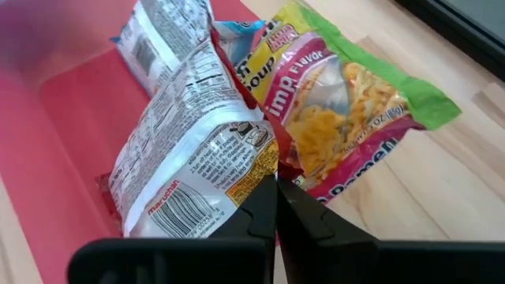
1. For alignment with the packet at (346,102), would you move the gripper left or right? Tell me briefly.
I'm going with right.
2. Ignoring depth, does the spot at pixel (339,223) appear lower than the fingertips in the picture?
Yes.
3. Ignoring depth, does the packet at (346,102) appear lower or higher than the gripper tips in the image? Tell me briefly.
In the image, the packet at (346,102) appears higher than the gripper tips.
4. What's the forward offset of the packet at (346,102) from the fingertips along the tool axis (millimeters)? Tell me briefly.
About 19 mm along the axis.
